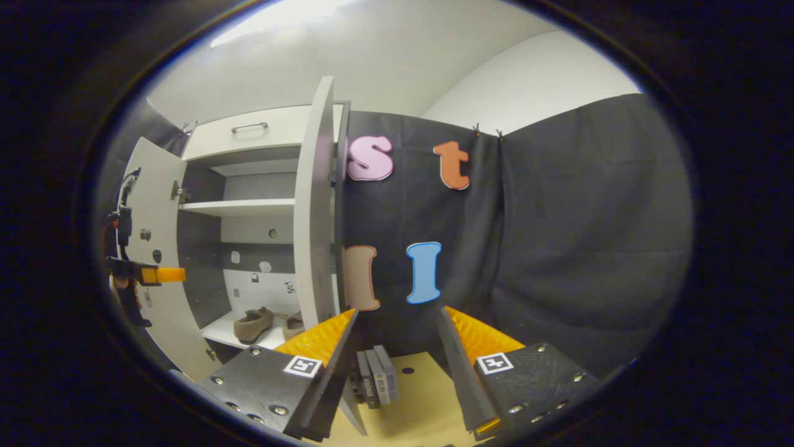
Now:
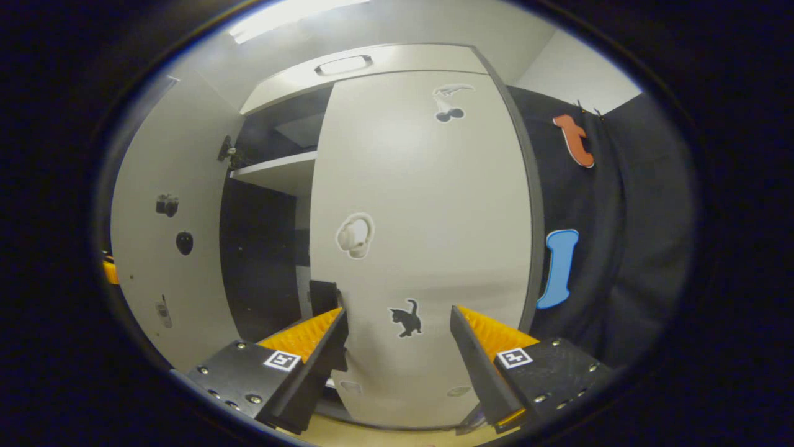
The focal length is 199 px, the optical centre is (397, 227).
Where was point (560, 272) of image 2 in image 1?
[424, 276]
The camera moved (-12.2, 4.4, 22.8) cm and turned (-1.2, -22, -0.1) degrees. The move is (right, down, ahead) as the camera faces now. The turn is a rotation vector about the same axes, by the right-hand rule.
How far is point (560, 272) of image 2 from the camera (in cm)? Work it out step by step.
Same point in image 1: (424, 276)
Lens distortion: too large to triangulate
Depth ≈ 48.1 cm
